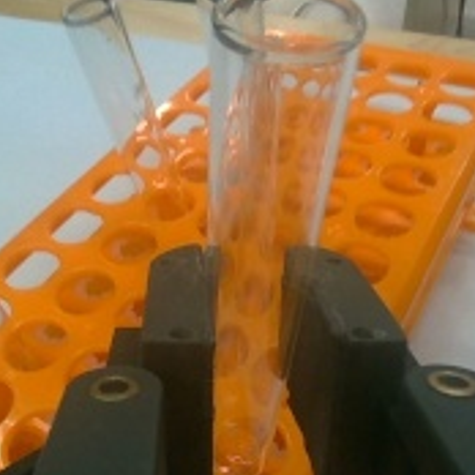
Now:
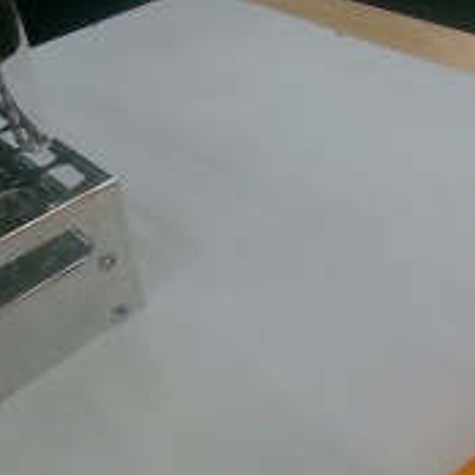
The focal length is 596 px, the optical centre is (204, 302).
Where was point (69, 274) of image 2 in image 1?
out of view
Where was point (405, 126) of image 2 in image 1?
out of view
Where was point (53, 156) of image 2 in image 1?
out of view
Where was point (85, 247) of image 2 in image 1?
out of view
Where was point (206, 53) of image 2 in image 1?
out of view
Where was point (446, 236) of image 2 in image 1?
out of view
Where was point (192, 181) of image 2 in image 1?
out of view
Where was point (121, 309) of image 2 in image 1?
out of view
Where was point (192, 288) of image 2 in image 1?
out of view
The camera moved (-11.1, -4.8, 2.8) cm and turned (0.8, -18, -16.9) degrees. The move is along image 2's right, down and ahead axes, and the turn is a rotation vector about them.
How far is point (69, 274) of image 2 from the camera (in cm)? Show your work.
Match in image 1: out of view, so can't triangulate
Depth by eye ≈ 25.0 cm
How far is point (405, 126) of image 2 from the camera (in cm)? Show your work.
Match in image 1: out of view, so can't triangulate
Depth by eye ≈ 37.8 cm
